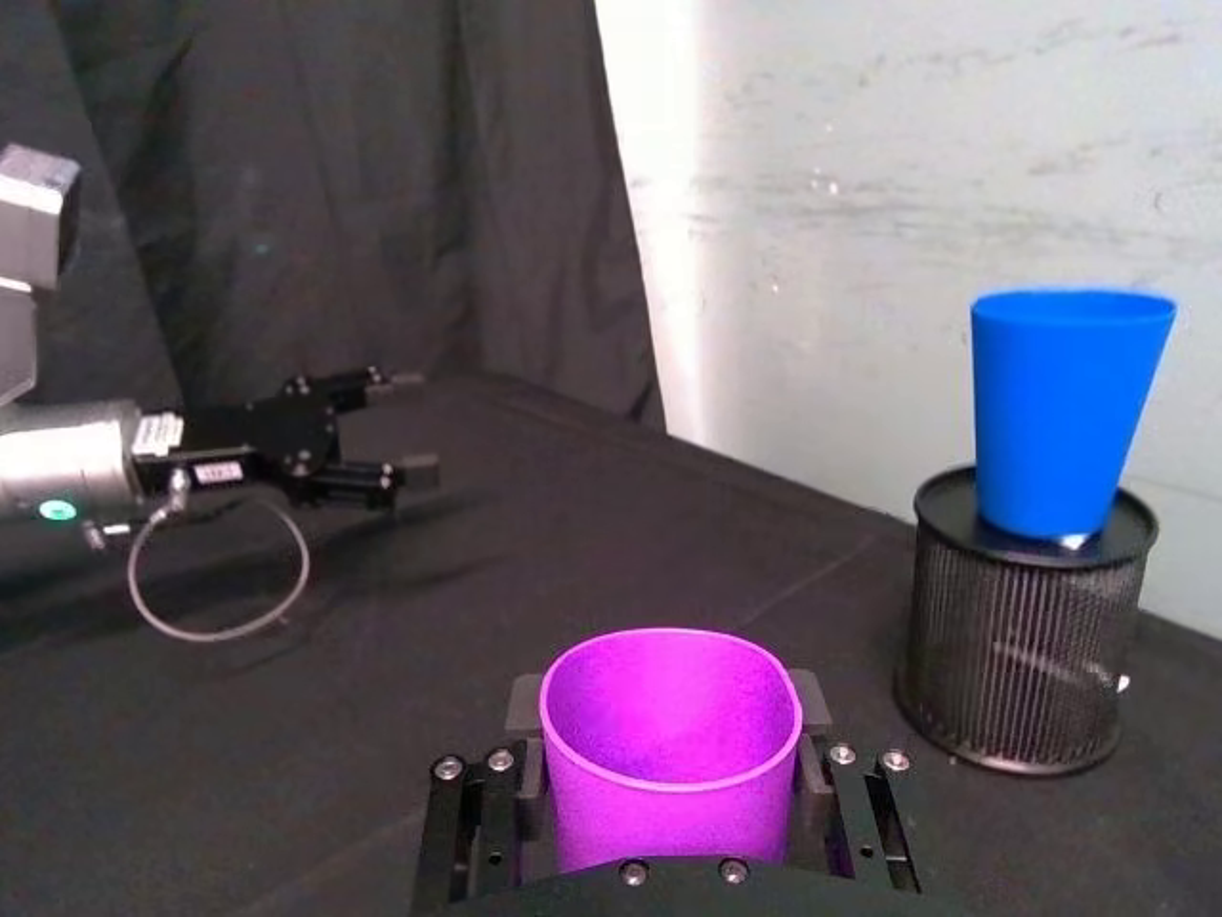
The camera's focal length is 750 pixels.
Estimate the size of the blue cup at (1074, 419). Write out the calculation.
True size ≈ 9.4 cm
Edges: (1074, 291), (1074, 535)
Size in the image = 535 − 291 = 244 px
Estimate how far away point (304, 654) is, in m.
0.410
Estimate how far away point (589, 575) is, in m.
0.462
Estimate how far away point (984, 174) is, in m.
0.650
